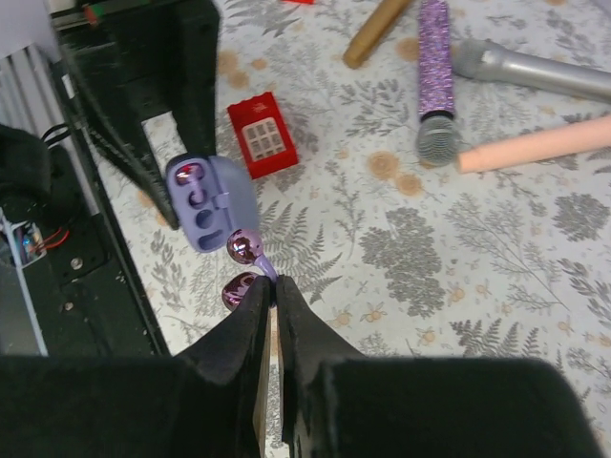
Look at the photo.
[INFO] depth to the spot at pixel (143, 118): 271 mm
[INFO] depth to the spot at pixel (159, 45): 218 mm
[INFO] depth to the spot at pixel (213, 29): 209 mm
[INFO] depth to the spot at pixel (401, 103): 555 mm
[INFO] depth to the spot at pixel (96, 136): 244 mm
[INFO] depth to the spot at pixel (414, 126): 544 mm
